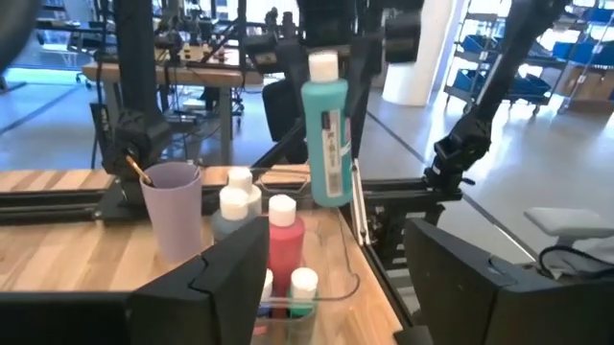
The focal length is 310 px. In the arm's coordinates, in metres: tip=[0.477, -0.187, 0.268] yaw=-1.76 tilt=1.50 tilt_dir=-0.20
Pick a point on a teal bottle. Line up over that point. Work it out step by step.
Teal bottle: at (326, 134)
Going straight down, the gripper lands: below the picture
Error right in the picture ~ 0.008 m
Error up in the picture ~ 0.196 m
Picture right, in the arm's axes = (cos(yaw), sin(yaw)) = (cos(-1.76), sin(-1.76)) = (-0.188, -0.982)
Picture up, in the arm's axes = (-sin(yaw), cos(yaw)) = (0.982, -0.188)
Move = error right * picture right + error up * picture up = 0.008 * (-0.188, -0.982) + 0.196 * (0.982, -0.188) = (0.191, -0.045) m
New position = tip + move = (0.477, -0.187) + (0.191, -0.045) = (0.668, -0.232) m
Length of the move = sqrt(0.191**2 + (-0.045)**2) = 0.196 m
Lined up to begin with (within 0.02 m)? 0.196 >= 0.02, so no
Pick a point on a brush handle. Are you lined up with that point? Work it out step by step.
Brush handle: at (137, 168)
Going straight down, the gripper lands: below the picture
Error right in the picture ~ -0.247 m
Error up in the picture ~ 0.318 m
Picture right, in the arm's axes = (cos(yaw), sin(yaw)) = (cos(-1.76), sin(-1.76)) = (-0.188, -0.982)
Picture up, in the arm's axes = (-sin(yaw), cos(yaw)) = (0.982, -0.188)
Move = error right * picture right + error up * picture up = -0.247 * (-0.188, -0.982) + 0.318 * (0.982, -0.188) = (0.359, 0.183) m
New position = tip + move = (0.477, -0.187) + (0.359, 0.183) = (0.836, -0.004) m
Length of the move = sqrt(0.359**2 + 0.183**2) = 0.403 m
Lined up (within 0.02 m)? 0.403 >= 0.02, so no
